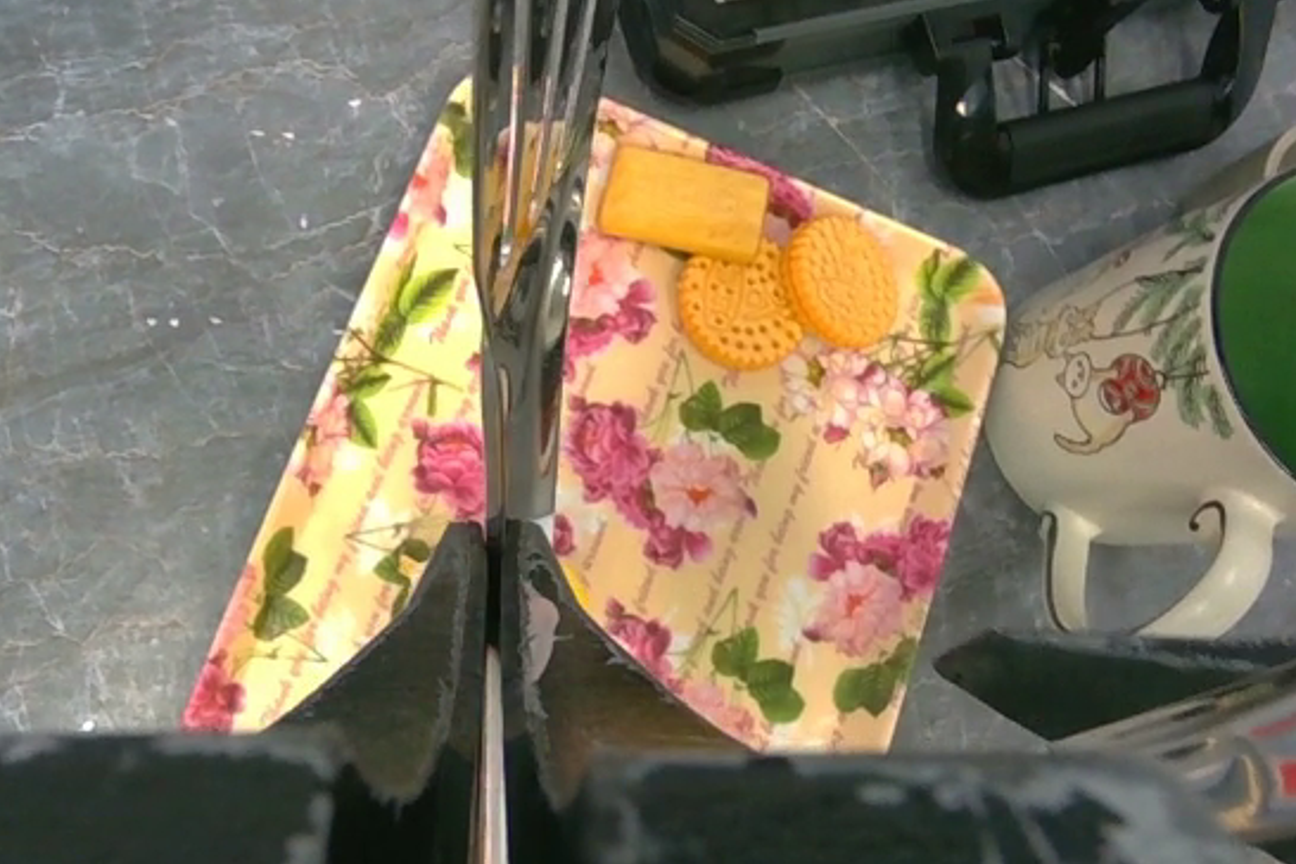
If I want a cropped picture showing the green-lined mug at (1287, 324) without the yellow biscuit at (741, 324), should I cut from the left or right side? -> Left.
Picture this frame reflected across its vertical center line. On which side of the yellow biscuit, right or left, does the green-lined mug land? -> Left.
